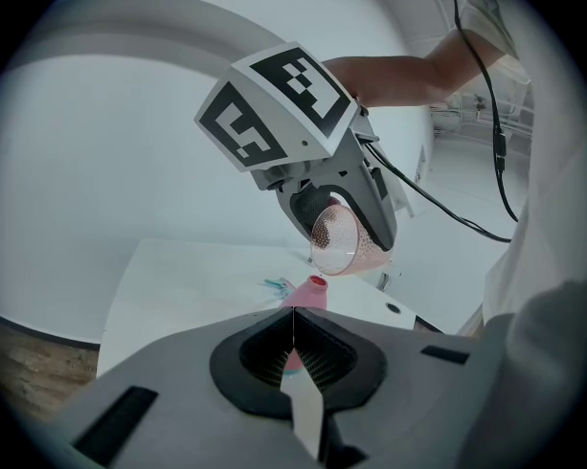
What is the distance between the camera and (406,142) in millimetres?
926

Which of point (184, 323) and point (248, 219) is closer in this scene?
point (184, 323)

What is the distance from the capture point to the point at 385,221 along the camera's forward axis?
114mm

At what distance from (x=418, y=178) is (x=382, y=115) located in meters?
1.479

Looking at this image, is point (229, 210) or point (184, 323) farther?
point (229, 210)

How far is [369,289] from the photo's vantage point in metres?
0.549

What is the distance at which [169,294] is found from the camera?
0.717 feet

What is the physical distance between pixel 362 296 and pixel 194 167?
73.3 cm

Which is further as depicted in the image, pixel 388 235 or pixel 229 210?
pixel 229 210

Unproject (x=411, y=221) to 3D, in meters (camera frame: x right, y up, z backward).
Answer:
(1.833, 0.209, -1.893)

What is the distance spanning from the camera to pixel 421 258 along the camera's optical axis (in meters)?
1.741

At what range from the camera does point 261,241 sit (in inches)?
25.80

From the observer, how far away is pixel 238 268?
1.319 feet

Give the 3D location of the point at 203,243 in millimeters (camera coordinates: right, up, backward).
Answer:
(-319, -31, -464)

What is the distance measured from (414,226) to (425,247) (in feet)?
1.203

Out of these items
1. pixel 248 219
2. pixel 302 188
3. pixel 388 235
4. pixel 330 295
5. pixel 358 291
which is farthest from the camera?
pixel 248 219

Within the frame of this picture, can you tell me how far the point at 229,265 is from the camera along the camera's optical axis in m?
0.399

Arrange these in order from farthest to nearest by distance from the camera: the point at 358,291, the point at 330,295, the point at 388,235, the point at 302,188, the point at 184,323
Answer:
the point at 358,291
the point at 330,295
the point at 184,323
the point at 302,188
the point at 388,235

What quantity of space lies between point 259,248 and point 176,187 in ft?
1.253

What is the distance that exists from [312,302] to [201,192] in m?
0.496

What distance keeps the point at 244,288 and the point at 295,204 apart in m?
0.262

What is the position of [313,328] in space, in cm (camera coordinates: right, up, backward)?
(1.2, -5.7, -7.8)

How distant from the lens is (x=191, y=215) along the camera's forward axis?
0.446 meters
